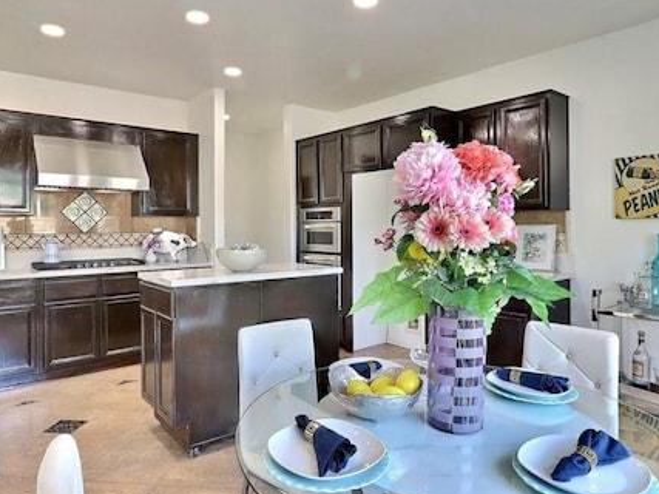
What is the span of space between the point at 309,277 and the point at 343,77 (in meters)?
2.19

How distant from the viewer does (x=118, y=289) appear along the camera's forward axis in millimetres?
4115

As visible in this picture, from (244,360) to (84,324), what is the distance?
2.70 m

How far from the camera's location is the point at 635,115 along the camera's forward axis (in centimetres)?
332

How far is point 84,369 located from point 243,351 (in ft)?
9.12

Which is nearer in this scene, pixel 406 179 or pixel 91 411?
pixel 406 179

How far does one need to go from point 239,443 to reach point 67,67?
13.0 feet

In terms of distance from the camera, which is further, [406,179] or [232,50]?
[232,50]

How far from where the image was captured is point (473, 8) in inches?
118

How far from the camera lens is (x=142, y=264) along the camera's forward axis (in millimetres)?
4431

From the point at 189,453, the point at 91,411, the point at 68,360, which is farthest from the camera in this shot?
the point at 68,360

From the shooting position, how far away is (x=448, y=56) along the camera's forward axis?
381 cm

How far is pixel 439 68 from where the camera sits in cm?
410

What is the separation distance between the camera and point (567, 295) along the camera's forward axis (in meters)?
1.11

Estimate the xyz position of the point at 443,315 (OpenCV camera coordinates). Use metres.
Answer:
(0.29, 0.17, 1.20)

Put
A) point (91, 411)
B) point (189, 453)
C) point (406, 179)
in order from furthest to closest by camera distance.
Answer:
point (91, 411)
point (189, 453)
point (406, 179)

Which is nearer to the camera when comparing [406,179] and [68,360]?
[406,179]

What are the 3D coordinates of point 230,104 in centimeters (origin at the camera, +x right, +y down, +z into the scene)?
(-113, -163, 525)

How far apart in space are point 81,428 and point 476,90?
4.09 m

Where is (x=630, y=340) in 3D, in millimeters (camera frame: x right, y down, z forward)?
(2102, 651, 3314)

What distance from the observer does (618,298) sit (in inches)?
134

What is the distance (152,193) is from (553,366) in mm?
4035

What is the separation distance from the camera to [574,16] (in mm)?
3123
